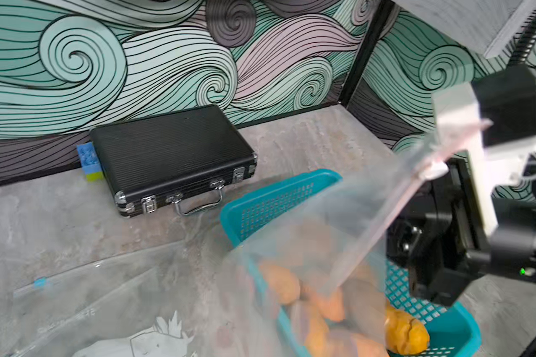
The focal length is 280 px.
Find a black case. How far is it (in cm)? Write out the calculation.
Pixel: (172, 157)
Edge pixels: (104, 177), (252, 150)
Span in the image = √((252 - 104)² + (177 - 150)²) = 150 px
Physical span ≈ 29.9 cm
Depth = focal length · physical span / span in the image = 280 · 29.9 / 150 = 55.8 cm
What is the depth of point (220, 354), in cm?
43.3
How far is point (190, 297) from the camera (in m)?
0.48
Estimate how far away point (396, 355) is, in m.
0.45
